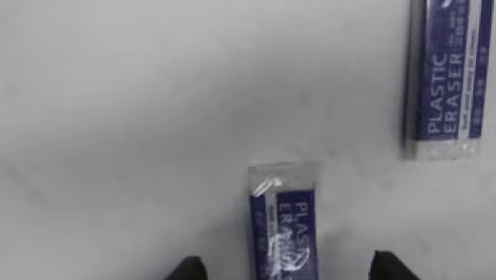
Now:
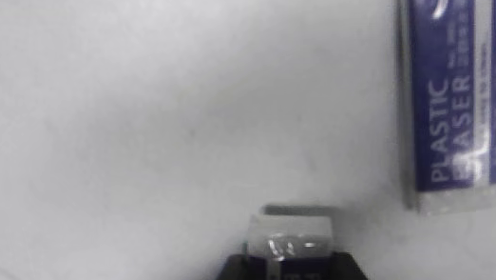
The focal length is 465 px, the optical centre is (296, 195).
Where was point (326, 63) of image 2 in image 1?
[355, 36]
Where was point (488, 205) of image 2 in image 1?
[465, 156]
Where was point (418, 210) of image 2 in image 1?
[413, 156]
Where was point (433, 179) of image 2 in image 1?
[429, 130]
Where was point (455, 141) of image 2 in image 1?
[448, 102]
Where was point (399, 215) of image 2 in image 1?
[396, 164]
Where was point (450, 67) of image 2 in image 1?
[449, 45]
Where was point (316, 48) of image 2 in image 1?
[349, 23]
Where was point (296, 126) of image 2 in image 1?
[326, 84]
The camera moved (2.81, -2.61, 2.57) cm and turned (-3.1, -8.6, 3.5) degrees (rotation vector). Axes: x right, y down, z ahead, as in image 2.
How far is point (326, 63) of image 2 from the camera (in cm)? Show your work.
Match in image 1: (355, 36)
Lens distortion: small
With the camera's turn undone = (355, 36) rotated by (3.1, 8.6, -3.5) degrees = (419, -4)
Parallax in x = 419 - 326 = 93 px
Pixels from centre = 419 - 296 = 123 px
Depth = (focal length · move right - pixels from centre · move ahead) / parallax = (465 · 2.81 - 123 · 2.57) / 93 = (1306.65 - 316.11) / 93 = 990.54 / 93 = 10.7 cm
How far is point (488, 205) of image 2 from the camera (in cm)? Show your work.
Match in image 1: (465, 156)
Lens distortion: small
With the camera's turn undone = (465, 156) rotated by (3.1, 8.6, -3.5) degrees = (547, 114)
Parallax in y = 114 - 205 = -91 px
Pixels from centre = 114 - 195 = -81 px
Depth = (focal length · move down - pixels from centre · move ahead) / parallax = (465 · (-2.61) - (-81) · 2.57) / (-91) = (-1213.65 - (-208.17)) / (-91) = -1005.48 / (-91) = 11.0 cm
